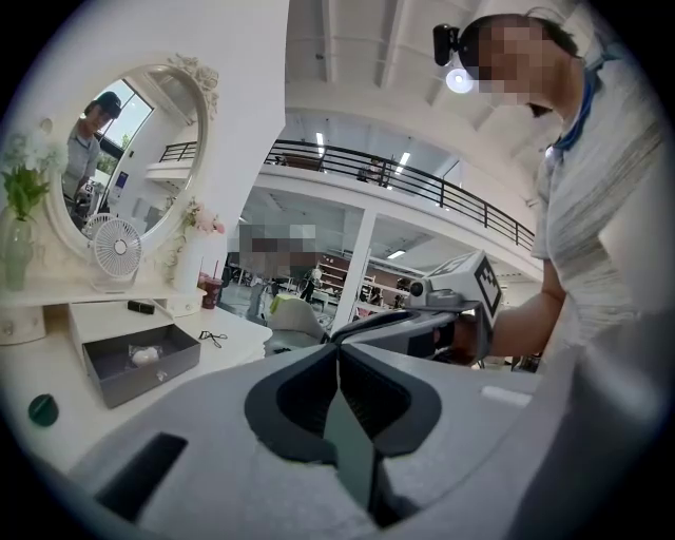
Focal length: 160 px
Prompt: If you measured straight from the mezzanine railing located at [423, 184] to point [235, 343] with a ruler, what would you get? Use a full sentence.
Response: The real-world distance between the mezzanine railing located at [423, 184] and point [235, 343] is approximately 166.5 in.

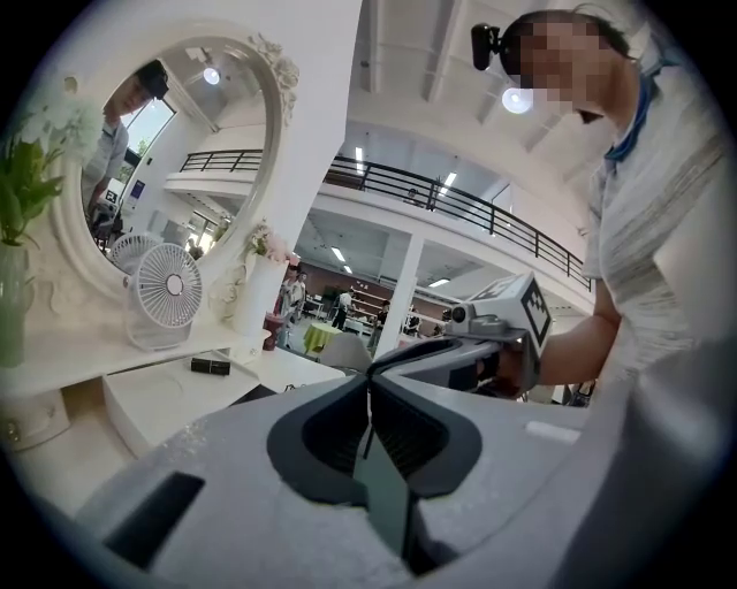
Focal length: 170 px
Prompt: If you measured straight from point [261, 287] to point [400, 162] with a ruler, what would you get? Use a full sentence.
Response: The real-world distance between point [261, 287] and point [400, 162] is approximately 188.5 in.

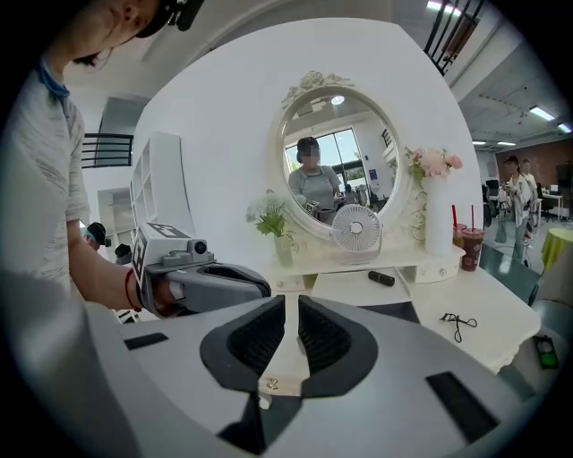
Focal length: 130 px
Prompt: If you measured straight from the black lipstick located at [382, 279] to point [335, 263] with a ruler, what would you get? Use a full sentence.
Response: The real-world distance between the black lipstick located at [382, 279] and point [335, 263] is approximately 7.0 in.

